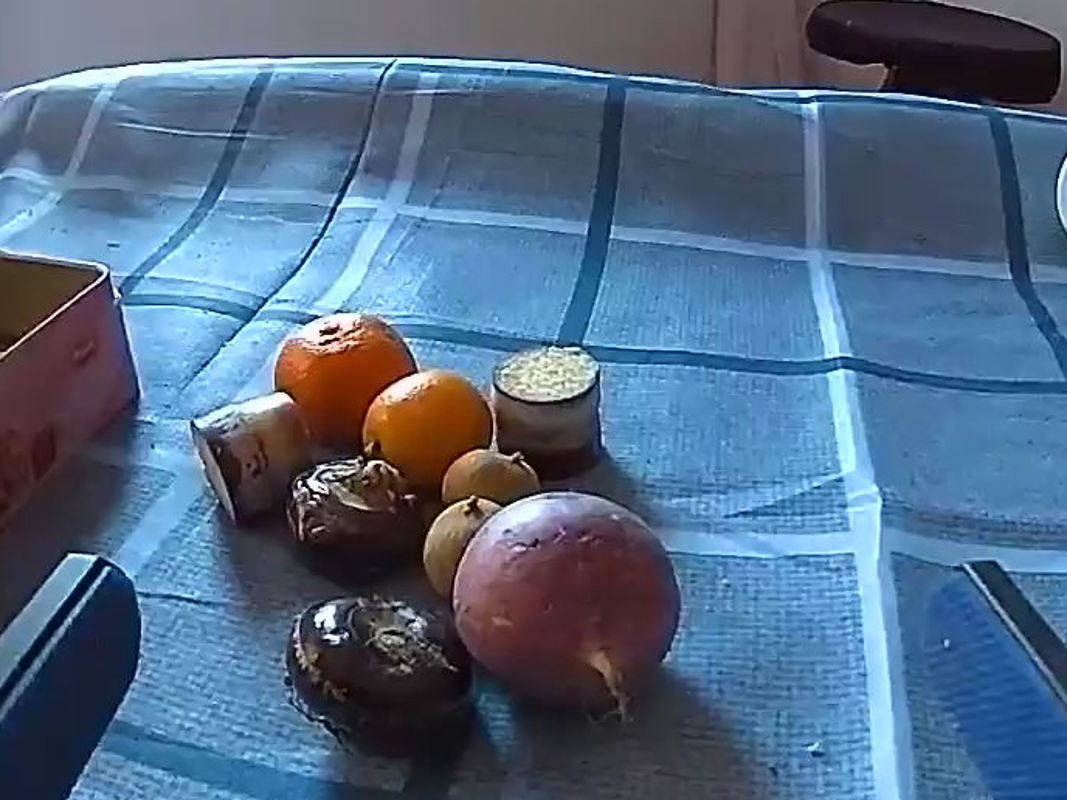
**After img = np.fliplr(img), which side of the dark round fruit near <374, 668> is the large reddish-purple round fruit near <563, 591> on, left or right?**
left

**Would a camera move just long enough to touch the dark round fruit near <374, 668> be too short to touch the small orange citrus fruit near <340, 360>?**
yes

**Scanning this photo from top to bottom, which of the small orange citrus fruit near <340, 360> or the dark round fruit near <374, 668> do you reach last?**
the dark round fruit

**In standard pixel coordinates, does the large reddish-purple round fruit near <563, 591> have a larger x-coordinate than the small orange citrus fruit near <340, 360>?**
yes

